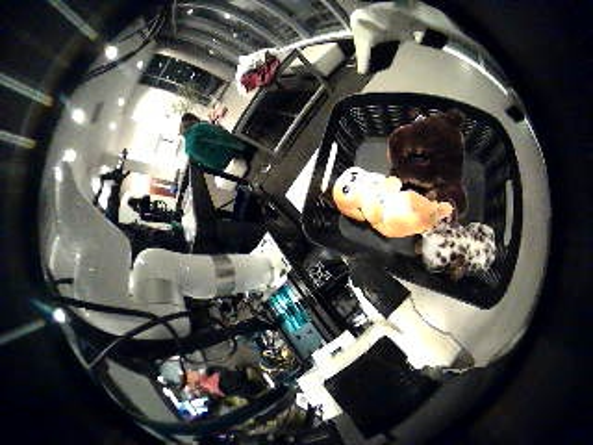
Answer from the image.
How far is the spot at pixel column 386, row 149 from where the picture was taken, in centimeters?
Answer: I'd estimate 28 cm.
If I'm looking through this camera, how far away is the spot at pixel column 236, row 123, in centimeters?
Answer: Somewhere near 94 cm.
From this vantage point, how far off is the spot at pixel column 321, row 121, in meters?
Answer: That's 1.12 m.
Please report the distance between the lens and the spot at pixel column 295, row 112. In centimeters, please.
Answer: 142 cm, roughly.
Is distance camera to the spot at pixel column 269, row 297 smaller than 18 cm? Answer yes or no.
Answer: no
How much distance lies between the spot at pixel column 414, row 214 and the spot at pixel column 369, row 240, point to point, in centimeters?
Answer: Roughly 13 cm in a straight line.
